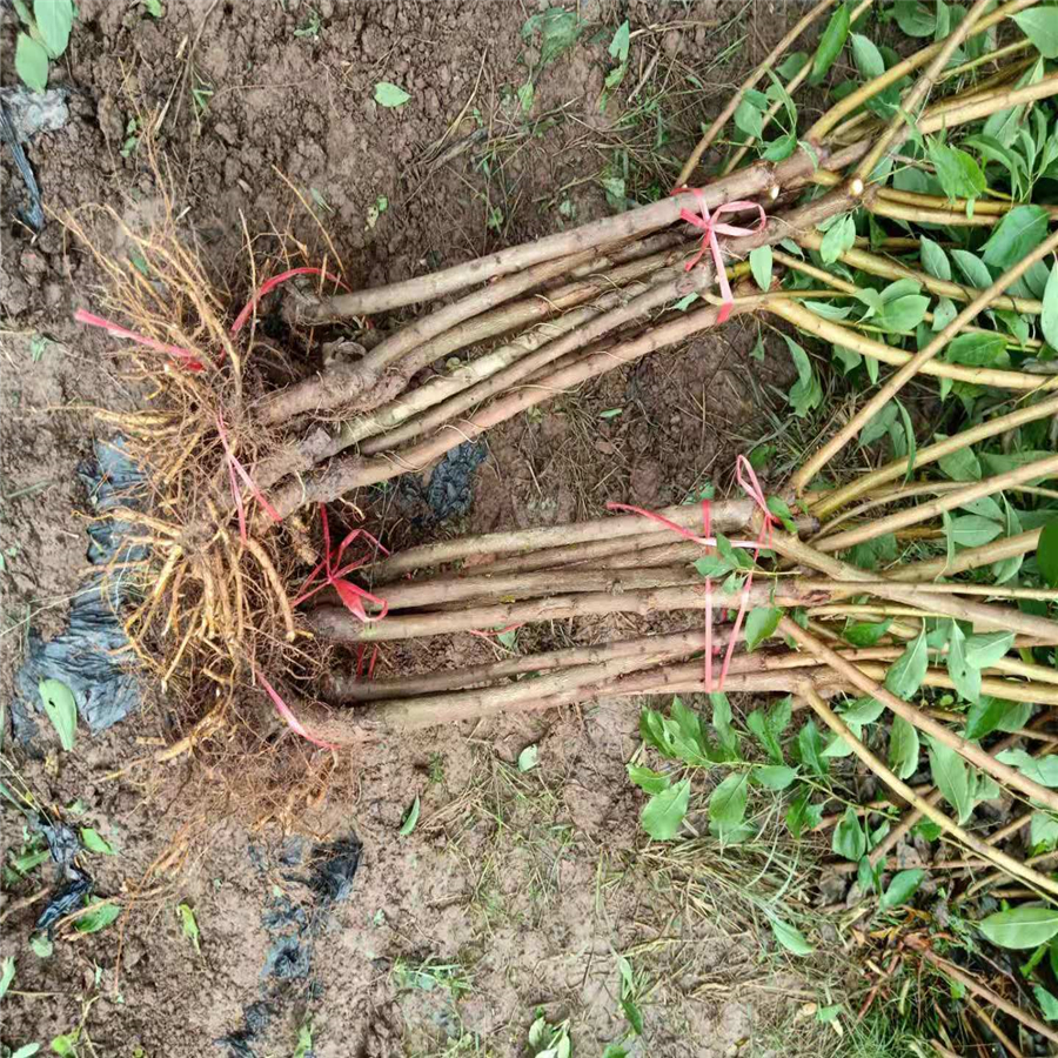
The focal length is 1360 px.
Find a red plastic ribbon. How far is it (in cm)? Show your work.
Position in the image: (708, 540)
Endpoints: (717, 690), (741, 455)
Size in pixels = sqrt((741 - 717)^2 + (690 - 455)^2) = 236 px
Physical size: about 18.6 cm
Distance from the camera = focal length * physical size / size in pixels = 1360 * 18.6 / 236 = 107.2 cm
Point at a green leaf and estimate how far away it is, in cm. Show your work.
Position in the image: (951, 778)
Endpoints: (935, 740), (968, 818)
Size in pixels = sqrt((968 - 935)^2 + (818 - 740)^2) = 85 px
Physical size: about 6.6 cm
Distance from the camera = focal length * physical size / size in pixels = 1360 * 6.6 / 85 = 105.6 cm
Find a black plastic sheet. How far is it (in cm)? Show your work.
Position in the image: (89, 613)
Endpoints: (28, 740), (120, 446)
Size in pixels = sqrt((120 - 28)^2 + (740 - 446)^2) = 308 px
Physical size: about 25.5 cm
Distance from the camera = focal length * physical size / size in pixels = 1360 * 25.5 / 308 = 112.6 cm
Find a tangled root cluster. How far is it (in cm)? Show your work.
Position in the image: (196, 496)
Endpoints: (154, 228), (243, 750)
Size in pixels = sqrt((243 - 154)^2 + (750 - 228)^2) = 530 px
Physical size: about 41.4 cm
Distance from the camera = focal length * physical size / size in pixels = 1360 * 41.4 / 530 = 106.2 cm
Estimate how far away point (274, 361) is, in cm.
108.2
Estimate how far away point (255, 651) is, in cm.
107.9
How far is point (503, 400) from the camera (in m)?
1.086
